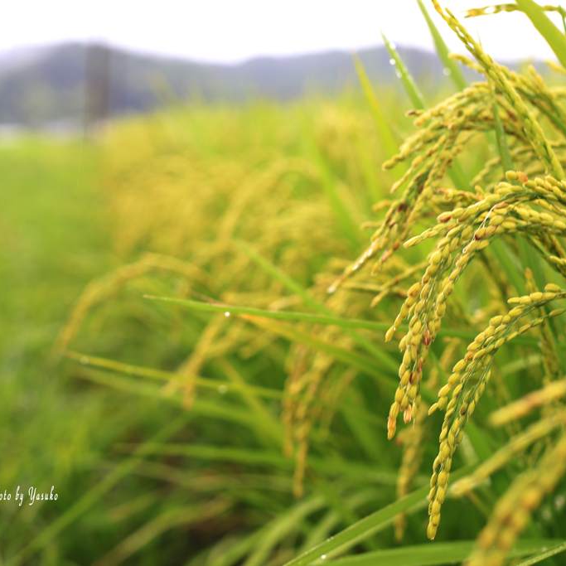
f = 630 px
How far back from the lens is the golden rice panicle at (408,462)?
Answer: 35.2 cm.
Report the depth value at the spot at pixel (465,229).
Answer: 23.0 cm.
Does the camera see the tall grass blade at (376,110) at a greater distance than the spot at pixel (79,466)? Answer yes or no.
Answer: No.
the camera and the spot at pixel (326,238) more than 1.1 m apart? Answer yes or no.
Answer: No.
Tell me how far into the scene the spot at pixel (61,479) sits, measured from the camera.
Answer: 59.7 cm.
